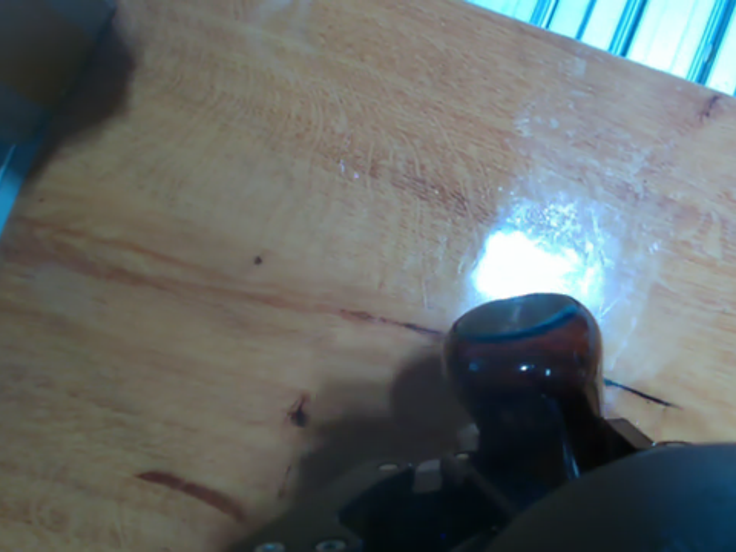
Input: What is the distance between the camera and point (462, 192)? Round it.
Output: Point (462, 192) sits about 0.37 m away.
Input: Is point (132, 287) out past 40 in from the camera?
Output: no
